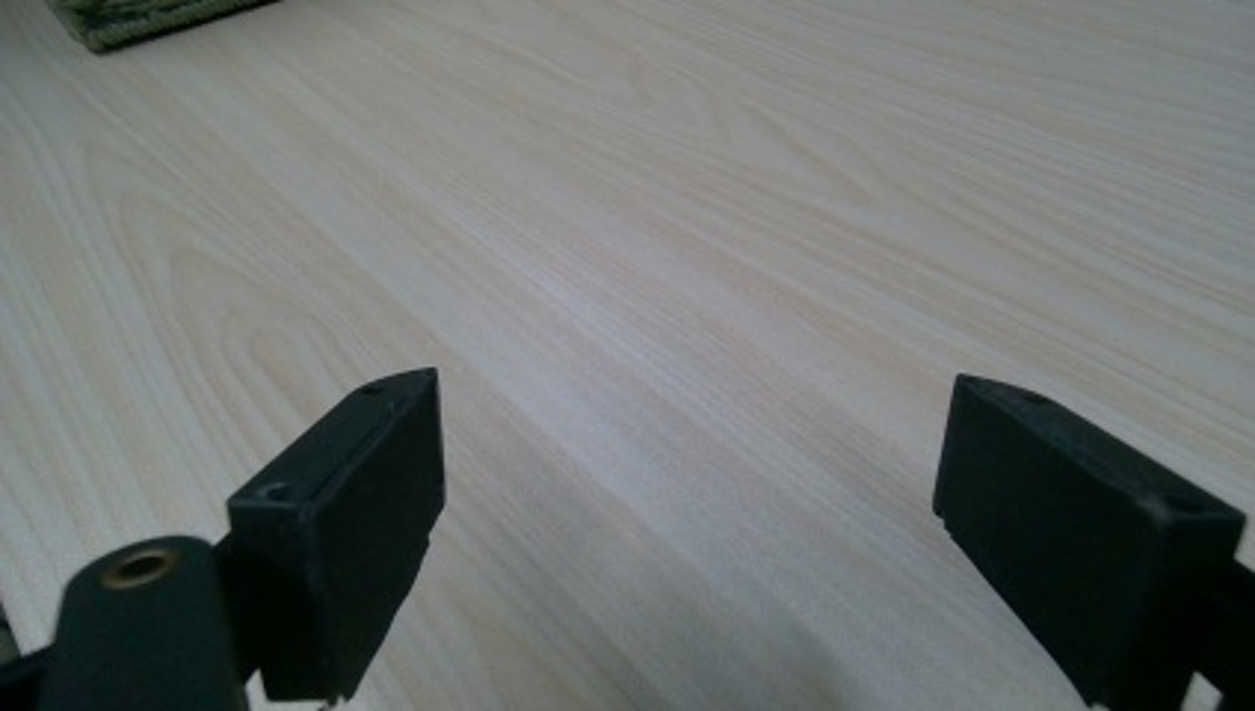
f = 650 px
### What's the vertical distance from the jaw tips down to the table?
about 4.2 centimeters

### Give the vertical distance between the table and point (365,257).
about 0.0 centimeters

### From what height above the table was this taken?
about 13.4 centimeters

